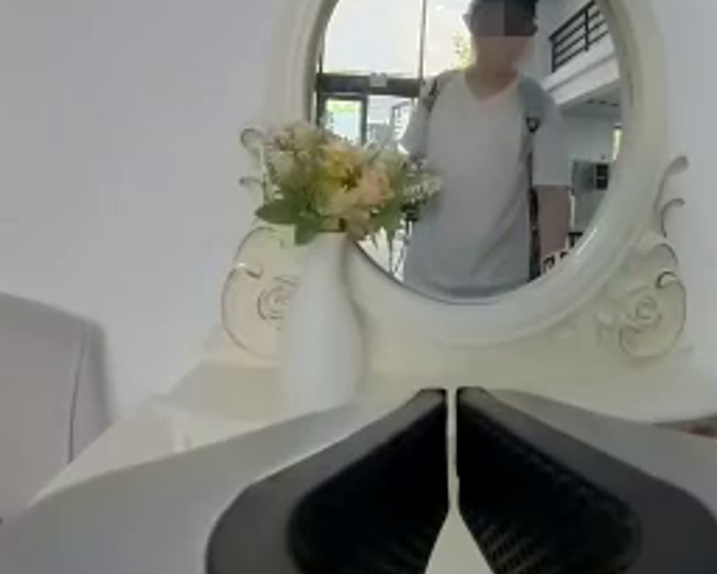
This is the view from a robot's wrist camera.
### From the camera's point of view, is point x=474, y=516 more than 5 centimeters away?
Yes

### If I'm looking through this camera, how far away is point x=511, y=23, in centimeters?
49.1 centimeters

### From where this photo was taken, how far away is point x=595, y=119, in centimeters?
50.4 centimeters

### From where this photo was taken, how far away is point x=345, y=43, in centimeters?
50.6 centimeters

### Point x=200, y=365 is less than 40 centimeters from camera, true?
No

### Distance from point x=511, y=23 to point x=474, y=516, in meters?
0.603 meters

